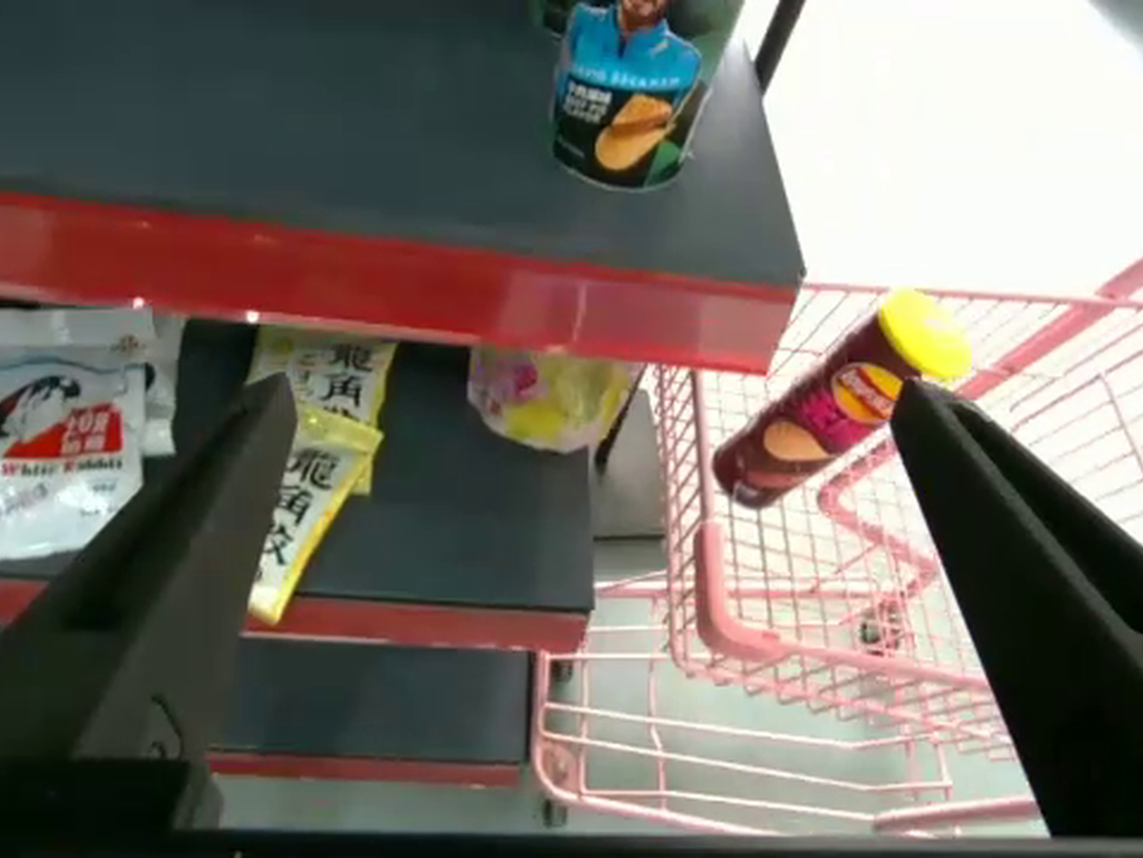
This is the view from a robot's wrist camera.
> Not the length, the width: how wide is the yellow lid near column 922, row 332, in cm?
6.5 centimeters
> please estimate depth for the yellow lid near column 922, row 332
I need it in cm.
48.5 centimeters
